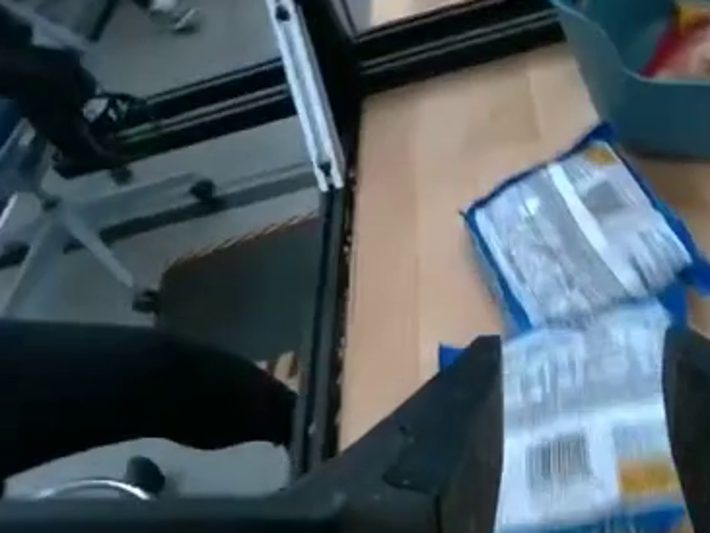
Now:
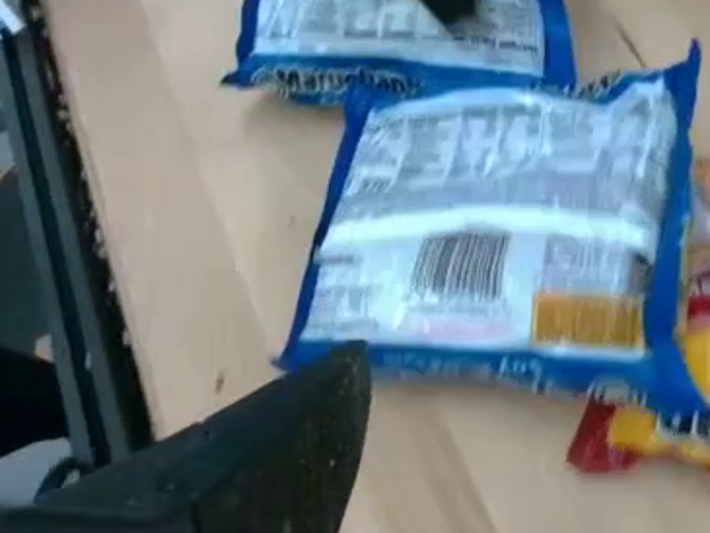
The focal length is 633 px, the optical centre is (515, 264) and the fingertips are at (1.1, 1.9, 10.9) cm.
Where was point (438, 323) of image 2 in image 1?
[553, 508]
